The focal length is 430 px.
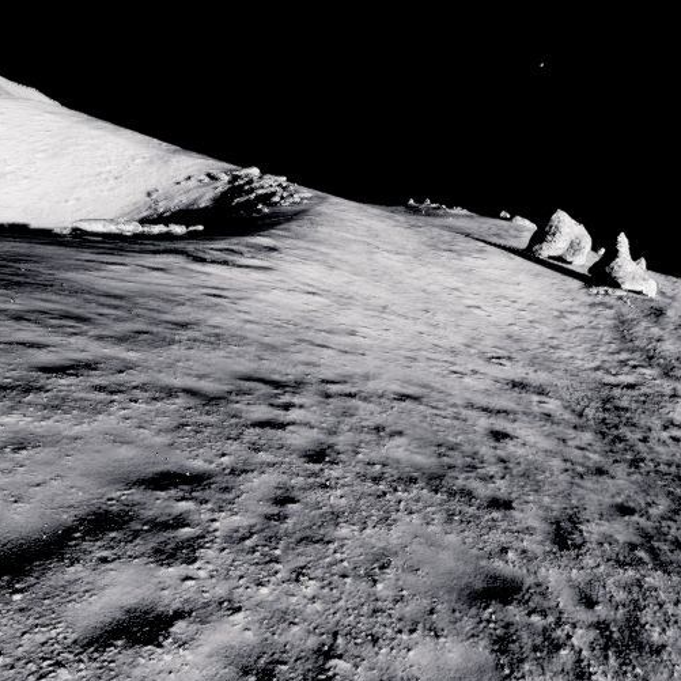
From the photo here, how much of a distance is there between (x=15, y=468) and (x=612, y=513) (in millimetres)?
9924

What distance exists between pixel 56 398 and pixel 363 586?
15.3 feet

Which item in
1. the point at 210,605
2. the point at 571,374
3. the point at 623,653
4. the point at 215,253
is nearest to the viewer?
the point at 210,605

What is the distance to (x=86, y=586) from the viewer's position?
3453 millimetres

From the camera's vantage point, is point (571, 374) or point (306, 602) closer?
point (306, 602)

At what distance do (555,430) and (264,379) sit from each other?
9.74 m

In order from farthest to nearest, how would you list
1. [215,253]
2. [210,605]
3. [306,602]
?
[215,253], [306,602], [210,605]

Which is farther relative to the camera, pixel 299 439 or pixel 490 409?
pixel 490 409

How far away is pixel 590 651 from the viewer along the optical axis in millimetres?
4344

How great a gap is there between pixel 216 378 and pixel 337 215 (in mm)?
38055

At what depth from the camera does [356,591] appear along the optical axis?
13.8ft

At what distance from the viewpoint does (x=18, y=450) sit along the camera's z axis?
478 cm

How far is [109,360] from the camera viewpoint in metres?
7.67

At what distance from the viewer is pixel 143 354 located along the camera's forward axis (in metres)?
8.41

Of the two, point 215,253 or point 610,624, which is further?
point 215,253

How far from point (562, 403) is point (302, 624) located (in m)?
17.1

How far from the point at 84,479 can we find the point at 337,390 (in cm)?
597

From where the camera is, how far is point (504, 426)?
11971 mm

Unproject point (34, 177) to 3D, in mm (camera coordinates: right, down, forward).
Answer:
(-41844, -22192, 64515)

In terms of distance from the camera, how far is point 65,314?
9274 mm

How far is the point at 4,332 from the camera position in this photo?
7619 millimetres

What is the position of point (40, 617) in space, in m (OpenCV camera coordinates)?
(-2.13, 1.99, 3.11)

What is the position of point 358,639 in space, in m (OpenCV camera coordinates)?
(0.16, 2.64, 3.66)
